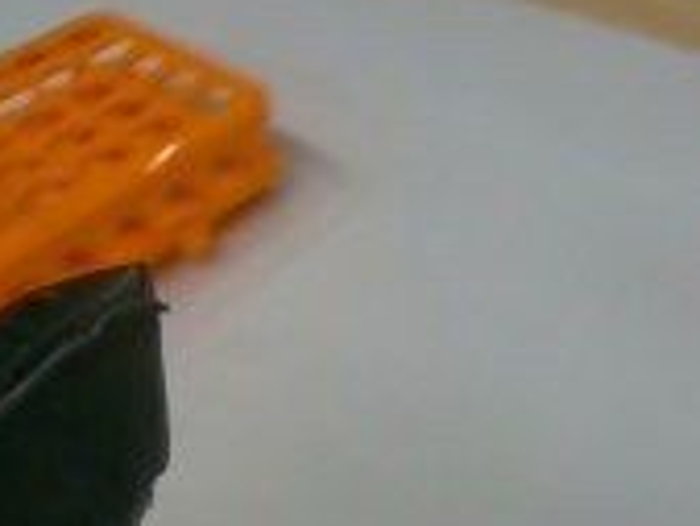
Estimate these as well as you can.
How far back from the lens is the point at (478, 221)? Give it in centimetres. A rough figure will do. 35 centimetres
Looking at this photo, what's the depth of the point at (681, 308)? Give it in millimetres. 294 millimetres
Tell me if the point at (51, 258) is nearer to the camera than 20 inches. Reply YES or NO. YES
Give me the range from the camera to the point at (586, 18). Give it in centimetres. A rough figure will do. 48 centimetres
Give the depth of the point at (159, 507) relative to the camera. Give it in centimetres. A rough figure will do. 28 centimetres
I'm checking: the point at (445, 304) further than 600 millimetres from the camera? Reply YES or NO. NO
